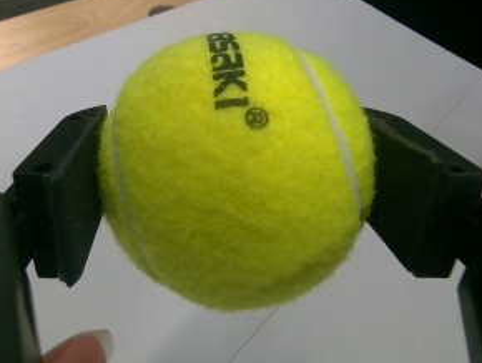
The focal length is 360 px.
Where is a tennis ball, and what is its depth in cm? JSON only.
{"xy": [236, 159], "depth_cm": 7.3}
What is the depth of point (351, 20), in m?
0.483
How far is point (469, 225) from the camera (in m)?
0.077
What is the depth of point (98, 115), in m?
0.102
